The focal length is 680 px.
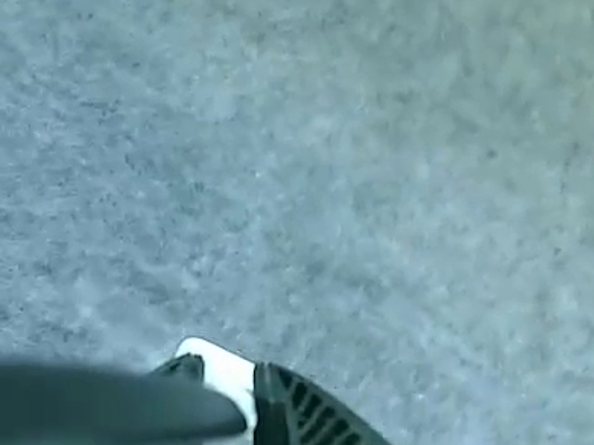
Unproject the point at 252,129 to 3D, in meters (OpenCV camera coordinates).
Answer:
(-0.016, -0.033, 0.246)

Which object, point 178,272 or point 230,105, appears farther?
point 230,105

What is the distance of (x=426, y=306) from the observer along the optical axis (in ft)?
0.74

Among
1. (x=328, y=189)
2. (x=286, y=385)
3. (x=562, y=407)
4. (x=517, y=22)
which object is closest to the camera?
(x=286, y=385)

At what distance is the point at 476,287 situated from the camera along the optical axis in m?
0.23

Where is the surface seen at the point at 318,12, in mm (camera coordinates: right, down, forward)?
(8, -79, 263)

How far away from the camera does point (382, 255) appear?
23.1cm

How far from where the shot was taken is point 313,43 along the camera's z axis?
10.18 inches

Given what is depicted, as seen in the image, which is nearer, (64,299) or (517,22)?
(64,299)

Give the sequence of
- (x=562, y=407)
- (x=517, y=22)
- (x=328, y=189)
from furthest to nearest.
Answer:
(x=517, y=22) → (x=328, y=189) → (x=562, y=407)

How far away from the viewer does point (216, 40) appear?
25.8 cm

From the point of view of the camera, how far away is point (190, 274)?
0.747 ft

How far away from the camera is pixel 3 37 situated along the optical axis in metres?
0.26

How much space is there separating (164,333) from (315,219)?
0.06 metres

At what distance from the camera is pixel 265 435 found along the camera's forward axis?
4.64 inches

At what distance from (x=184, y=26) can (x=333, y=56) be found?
57 millimetres

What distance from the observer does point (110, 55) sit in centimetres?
25.5

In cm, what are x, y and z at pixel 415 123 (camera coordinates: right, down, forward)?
(4.2, -3.5, 24.9)

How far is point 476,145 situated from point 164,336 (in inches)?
5.01

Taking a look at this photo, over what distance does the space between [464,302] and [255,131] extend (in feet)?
0.31

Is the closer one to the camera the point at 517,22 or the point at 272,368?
the point at 272,368

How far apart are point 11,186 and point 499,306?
0.17m
